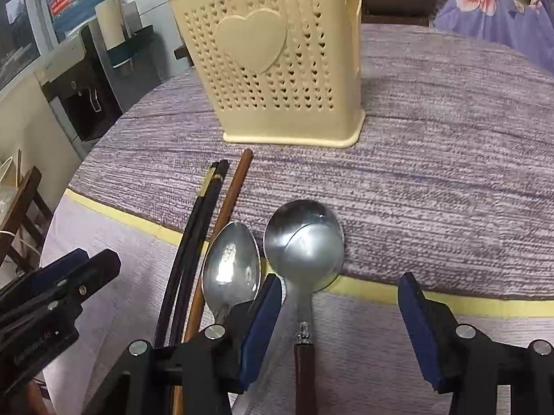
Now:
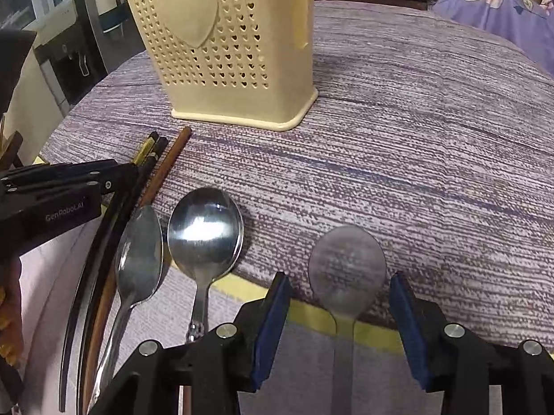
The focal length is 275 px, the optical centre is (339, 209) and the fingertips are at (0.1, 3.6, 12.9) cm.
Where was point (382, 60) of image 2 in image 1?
[410, 79]
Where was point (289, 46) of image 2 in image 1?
[351, 70]
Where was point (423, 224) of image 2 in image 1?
[482, 214]
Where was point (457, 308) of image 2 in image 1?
[522, 275]
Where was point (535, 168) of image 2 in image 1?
out of view
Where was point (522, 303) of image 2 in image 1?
out of view
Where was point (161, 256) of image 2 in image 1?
[258, 266]
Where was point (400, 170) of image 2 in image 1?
[453, 172]
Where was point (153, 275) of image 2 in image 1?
[249, 285]
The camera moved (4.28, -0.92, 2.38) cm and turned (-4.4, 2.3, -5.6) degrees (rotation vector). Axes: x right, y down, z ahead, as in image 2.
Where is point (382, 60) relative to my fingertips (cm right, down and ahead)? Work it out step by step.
Same point in image 1: (410, 79)
Lens distortion: too large to triangulate
Depth by eye ~ 26.3 cm
Right of the camera ~ 4.5 cm
Down from the camera ~ -16.0 cm
Offset = (right, down, depth) - fingertips = (4.5, -16.0, 26.3) - (0.1, 3.6, 12.9) = (4.4, -19.6, 13.4) cm
Between the fingers? no
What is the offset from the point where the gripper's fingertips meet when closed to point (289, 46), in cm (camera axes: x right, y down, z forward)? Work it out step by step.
Same point in image 1: (351, 70)
Lens distortion: too large to triangulate
Depth by eye ~ 14.9 cm
Right of the camera ~ -3.2 cm
Down from the camera ~ -10.3 cm
Offset = (right, down, depth) - fingertips = (-3.2, -10.3, 14.9) - (0.1, 3.6, 12.9) = (-3.3, -13.9, 2.0) cm
Between the fingers? no
